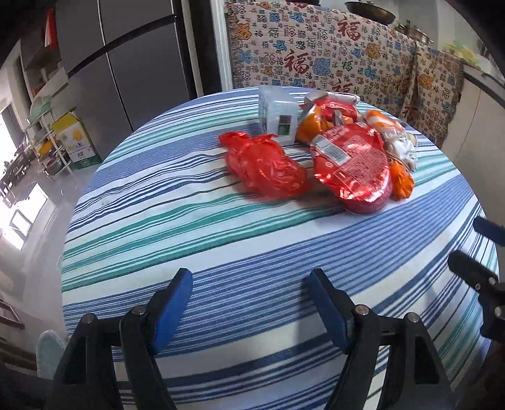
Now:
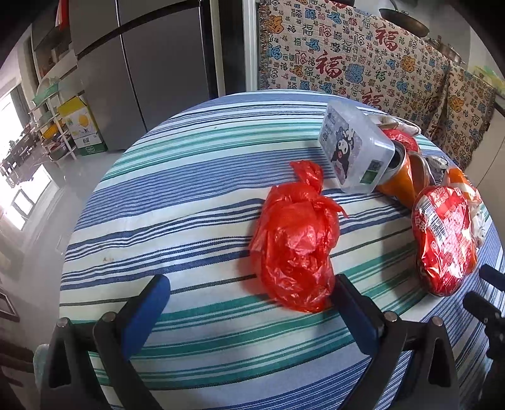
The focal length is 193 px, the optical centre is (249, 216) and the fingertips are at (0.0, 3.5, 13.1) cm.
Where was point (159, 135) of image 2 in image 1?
[143, 132]
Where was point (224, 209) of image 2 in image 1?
[180, 162]
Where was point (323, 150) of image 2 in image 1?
[259, 123]
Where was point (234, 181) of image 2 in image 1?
[191, 148]
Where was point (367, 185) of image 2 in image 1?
[287, 137]
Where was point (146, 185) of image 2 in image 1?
[133, 161]
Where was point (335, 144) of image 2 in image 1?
[262, 115]
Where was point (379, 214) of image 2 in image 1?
[300, 156]
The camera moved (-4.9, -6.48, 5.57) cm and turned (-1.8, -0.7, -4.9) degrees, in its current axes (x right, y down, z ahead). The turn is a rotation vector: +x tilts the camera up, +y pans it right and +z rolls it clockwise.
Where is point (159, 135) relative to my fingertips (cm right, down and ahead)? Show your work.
Match in image 1: (143, 132)
Lens distortion: too large to triangulate
Depth ≈ 21.4 cm
Right of the camera ≈ -11.6 cm
Down from the camera ≈ -10.4 cm
From the fingertips = (right, down, depth) − fingertips = (-11.6, -10.4, 21.4) − (0.0, 3.5, 13.1) = (-11.6, -13.9, 8.3) cm
Between the fingers? no
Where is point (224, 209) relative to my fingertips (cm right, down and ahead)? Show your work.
Match in image 1: (180, 162)
Lens distortion: too large to triangulate
Depth ≈ 14.0 cm
Right of the camera = (x − centre x) × depth ÷ focal length = (224 − 249) × 14.0 ÷ 193 = -1.8 cm
Down from the camera = (y − centre y) × depth ÷ focal length = (209 − 216) × 14.0 ÷ 193 = -0.5 cm
From the fingertips = (right, down, depth) − fingertips = (-1.8, -0.5, 14.0) − (0.0, 3.5, 13.1) = (-1.8, -4.0, 0.9) cm
Between the fingers? no
